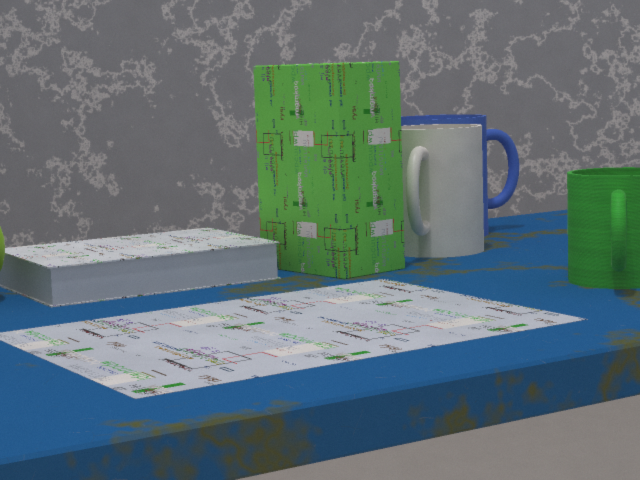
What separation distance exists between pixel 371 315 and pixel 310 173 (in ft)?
0.62

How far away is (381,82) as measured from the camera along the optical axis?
1019 millimetres

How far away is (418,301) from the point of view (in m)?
0.91

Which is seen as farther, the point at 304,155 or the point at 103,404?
the point at 304,155

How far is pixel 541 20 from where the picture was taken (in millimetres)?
4389

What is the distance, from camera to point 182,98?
467.4cm

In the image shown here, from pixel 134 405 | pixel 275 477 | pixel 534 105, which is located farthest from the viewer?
pixel 534 105

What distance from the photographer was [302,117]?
40.37 inches

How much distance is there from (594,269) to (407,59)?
3.61m

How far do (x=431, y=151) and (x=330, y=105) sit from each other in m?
0.12

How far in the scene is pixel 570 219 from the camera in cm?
95.4

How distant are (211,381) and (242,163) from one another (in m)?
3.98

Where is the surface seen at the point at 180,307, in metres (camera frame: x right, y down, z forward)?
(-0.092, 0.045, 0.918)

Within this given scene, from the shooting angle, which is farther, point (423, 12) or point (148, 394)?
point (423, 12)

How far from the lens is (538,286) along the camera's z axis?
0.95 meters

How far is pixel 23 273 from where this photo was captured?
38.84 inches

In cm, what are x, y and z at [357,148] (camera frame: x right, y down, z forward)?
(2.7, -6.6, 100.9)
